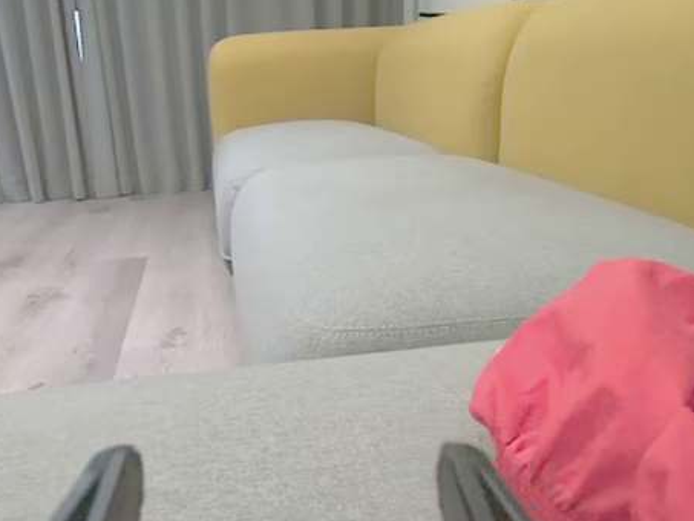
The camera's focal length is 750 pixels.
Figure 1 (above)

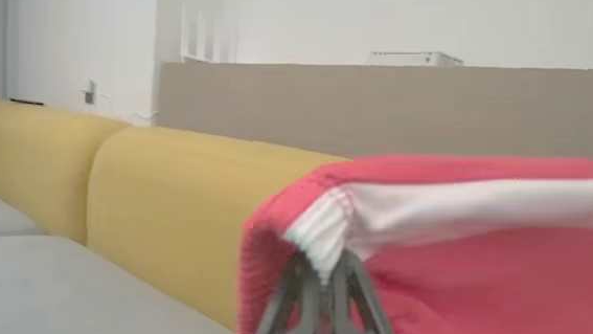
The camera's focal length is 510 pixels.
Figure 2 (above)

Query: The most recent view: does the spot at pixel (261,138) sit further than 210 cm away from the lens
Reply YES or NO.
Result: NO.
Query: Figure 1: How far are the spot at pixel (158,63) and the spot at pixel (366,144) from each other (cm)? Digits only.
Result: 195.3
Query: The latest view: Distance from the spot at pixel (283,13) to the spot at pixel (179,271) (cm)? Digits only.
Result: 99.7
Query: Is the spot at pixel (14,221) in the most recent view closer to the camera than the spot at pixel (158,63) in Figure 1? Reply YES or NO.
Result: YES.
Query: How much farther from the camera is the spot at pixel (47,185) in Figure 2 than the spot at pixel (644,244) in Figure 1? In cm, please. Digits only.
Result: 81.1
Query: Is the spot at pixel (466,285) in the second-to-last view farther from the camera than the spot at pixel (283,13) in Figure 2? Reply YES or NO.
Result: NO.
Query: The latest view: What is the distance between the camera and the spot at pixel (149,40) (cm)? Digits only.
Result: 185.9
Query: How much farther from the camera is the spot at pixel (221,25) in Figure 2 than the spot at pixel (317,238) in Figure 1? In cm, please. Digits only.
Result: 103.7
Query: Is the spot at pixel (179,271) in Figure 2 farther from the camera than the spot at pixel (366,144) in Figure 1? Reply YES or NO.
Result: NO.
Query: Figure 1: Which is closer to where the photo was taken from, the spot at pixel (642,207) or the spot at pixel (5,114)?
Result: spot at pixel (642,207)
